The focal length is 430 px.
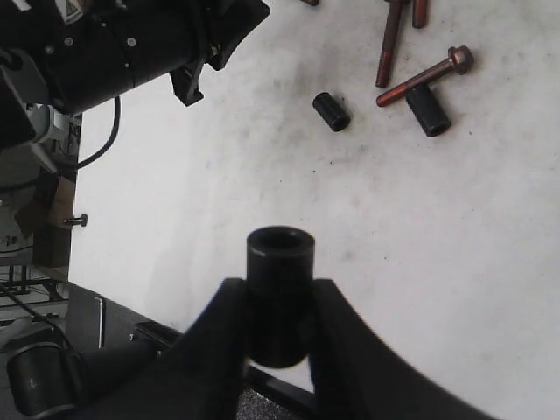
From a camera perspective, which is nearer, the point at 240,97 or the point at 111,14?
the point at 111,14

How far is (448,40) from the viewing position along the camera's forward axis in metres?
0.304

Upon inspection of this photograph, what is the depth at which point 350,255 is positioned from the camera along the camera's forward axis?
0.349 meters

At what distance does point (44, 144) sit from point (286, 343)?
192.6 centimetres

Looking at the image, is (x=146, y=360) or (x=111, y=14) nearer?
(x=111, y=14)

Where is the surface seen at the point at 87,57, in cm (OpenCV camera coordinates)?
(-12.2, -8.3, 26.9)

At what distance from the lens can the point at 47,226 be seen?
2.008 m

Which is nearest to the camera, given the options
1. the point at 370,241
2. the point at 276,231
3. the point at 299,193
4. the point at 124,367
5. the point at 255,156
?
the point at 276,231

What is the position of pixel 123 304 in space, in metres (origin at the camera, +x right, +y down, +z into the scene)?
(-0.229, 0.163, 0.619)

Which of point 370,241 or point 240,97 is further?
point 240,97

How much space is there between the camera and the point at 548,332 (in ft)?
0.817

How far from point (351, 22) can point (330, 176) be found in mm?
131

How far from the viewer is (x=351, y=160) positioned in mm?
355

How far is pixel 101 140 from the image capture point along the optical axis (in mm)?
704

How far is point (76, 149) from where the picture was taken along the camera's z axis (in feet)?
6.588

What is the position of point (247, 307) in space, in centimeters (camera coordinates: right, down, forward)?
(-0.9, 3.0, 11.1)

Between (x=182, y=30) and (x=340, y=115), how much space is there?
0.137m

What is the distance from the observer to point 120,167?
2.143 feet

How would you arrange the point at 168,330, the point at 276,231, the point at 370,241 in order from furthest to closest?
the point at 168,330, the point at 370,241, the point at 276,231

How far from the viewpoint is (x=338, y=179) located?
1.190ft

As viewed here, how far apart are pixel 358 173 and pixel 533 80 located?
0.136 meters

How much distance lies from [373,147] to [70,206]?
1850mm

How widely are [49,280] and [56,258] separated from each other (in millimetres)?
756
